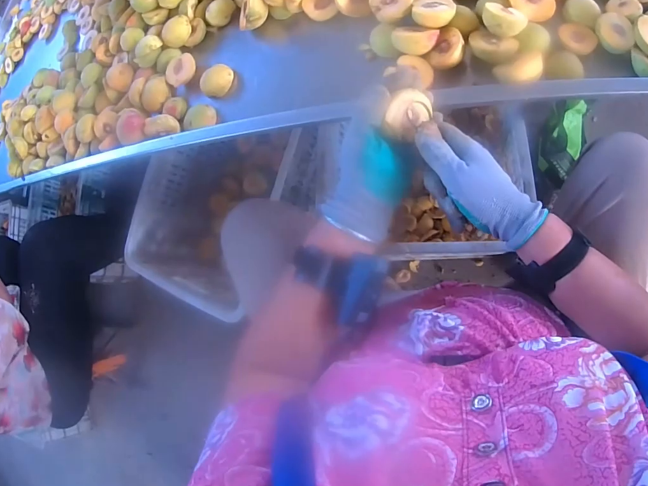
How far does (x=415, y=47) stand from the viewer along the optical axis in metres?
0.43

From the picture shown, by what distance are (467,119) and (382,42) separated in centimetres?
28.8

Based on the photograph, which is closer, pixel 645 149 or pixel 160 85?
pixel 645 149

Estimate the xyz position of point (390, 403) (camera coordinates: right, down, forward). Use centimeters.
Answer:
(4.1, 10.8, 24.5)

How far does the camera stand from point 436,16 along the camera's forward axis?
0.43 metres

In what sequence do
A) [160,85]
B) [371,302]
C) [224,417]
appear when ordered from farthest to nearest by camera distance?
[160,85]
[371,302]
[224,417]

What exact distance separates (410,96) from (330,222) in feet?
0.48

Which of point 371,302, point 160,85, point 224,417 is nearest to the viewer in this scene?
point 224,417

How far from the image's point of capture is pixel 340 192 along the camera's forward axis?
38.2 centimetres

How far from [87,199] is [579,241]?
3.734ft

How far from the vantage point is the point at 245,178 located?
0.95m

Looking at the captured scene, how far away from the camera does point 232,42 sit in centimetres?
61.0

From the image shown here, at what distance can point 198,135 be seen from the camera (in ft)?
1.78

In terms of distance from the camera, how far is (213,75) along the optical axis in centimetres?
56.7

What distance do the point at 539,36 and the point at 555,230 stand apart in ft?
0.90

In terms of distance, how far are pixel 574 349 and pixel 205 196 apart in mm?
917

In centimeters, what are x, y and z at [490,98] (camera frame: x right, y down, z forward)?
(18.4, -16.1, 38.8)

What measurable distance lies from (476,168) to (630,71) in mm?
314

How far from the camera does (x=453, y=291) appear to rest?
0.42 m

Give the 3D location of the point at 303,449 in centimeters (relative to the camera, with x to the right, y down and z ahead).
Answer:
(-1.7, 12.9, 22.1)

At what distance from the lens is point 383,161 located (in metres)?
0.36
